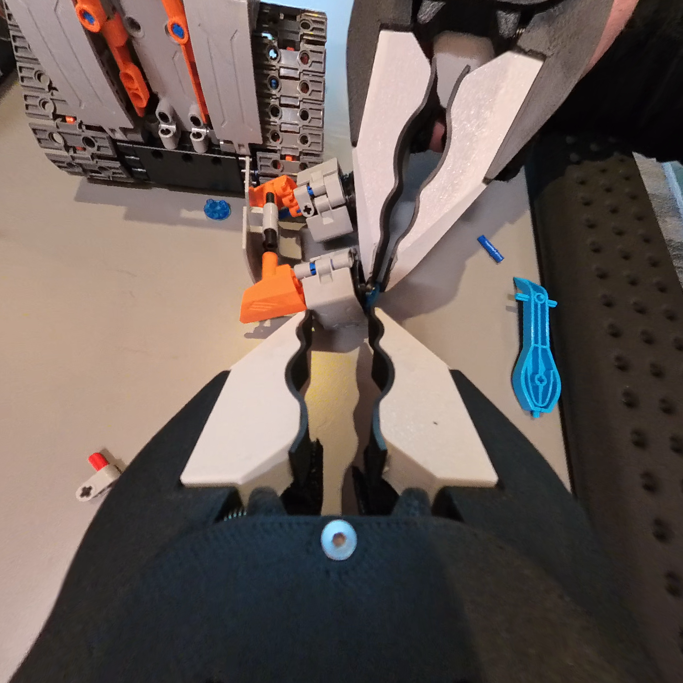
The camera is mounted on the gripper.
The real-world distance between the red axle at 97,460 and the small grey-and-orange brick assembly at 273,295 is approximately 11.1 centimetres.
The straight-line distance between the black perforated mat at 609,332 and the point at 14,190 is 38.3 centimetres.
The point at 86,272 has a depth from the camera of 16.7 centimetres.
The distance separating the loose blue pin at 490,248 and the large tracked model at 148,92 is roughly 22.6 centimetres.
In camera coordinates, the large tracked model at 148,92 has a depth of 14.7 centimetres.
The depth of the black perforated mat at 609,332 exceeds that of the small grey-and-orange brick assembly at 273,295 by 4.3 centimetres.
